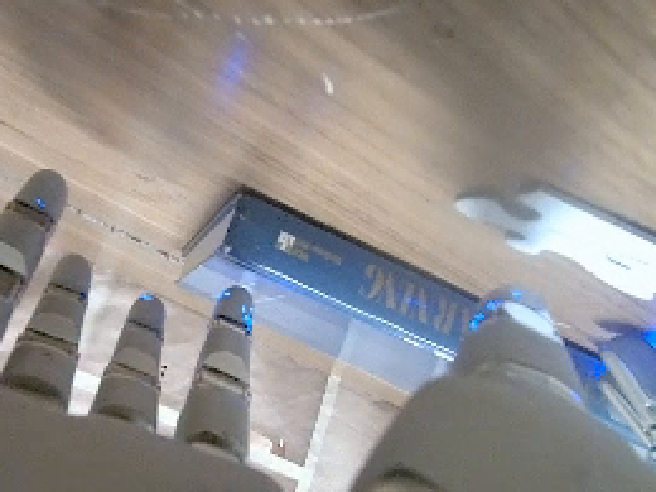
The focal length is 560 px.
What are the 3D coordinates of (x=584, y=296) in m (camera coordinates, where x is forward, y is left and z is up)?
(0.196, -0.075, -0.015)

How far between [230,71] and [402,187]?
57 mm

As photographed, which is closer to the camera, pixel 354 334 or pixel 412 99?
pixel 412 99

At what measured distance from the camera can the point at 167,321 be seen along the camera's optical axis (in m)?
0.640

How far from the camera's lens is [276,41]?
0.118 metres

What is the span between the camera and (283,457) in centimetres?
71.7

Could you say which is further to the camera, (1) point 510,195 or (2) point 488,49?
(1) point 510,195

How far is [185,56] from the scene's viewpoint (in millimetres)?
134

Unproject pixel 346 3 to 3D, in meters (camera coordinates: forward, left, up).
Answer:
(0.103, -0.002, 0.038)

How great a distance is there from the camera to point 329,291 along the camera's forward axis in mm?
202

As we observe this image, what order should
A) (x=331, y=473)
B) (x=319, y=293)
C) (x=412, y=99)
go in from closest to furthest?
(x=412, y=99) → (x=319, y=293) → (x=331, y=473)

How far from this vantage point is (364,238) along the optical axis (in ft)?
0.697

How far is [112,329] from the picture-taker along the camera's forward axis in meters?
0.598

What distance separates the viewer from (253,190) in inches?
8.07

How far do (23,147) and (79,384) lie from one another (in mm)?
388

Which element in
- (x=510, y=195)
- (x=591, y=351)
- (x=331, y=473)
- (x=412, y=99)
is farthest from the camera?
(x=331, y=473)

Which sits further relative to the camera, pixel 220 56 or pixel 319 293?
pixel 319 293

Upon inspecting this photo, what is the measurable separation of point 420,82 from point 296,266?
0.092 meters

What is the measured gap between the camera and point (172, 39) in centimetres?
12.8

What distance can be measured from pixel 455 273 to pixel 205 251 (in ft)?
0.333

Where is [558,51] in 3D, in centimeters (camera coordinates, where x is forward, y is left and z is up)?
(10.1, -3.4, 2.8)

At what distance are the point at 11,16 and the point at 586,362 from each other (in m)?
0.221

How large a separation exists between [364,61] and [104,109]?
0.336 feet
